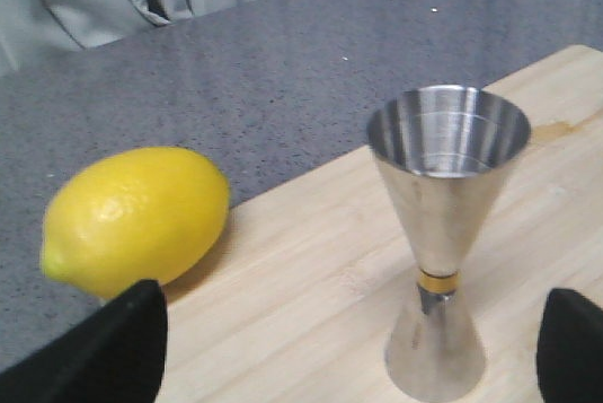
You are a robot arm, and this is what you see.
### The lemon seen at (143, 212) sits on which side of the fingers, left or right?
Hmm, left.

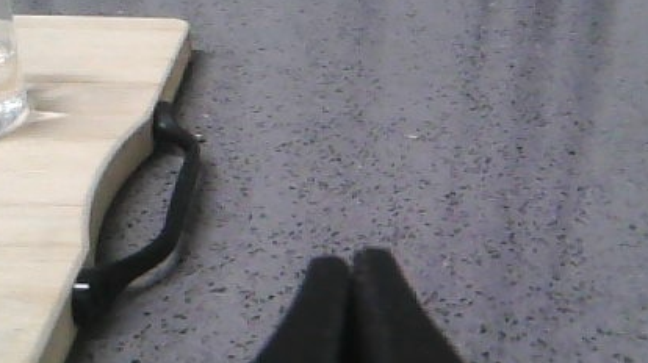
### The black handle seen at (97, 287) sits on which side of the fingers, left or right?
Hmm, left.

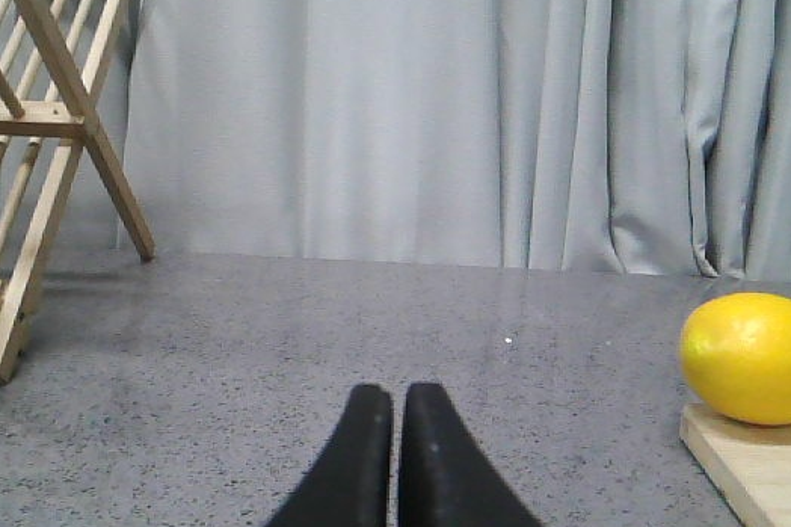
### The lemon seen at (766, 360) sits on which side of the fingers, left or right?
Hmm, right.

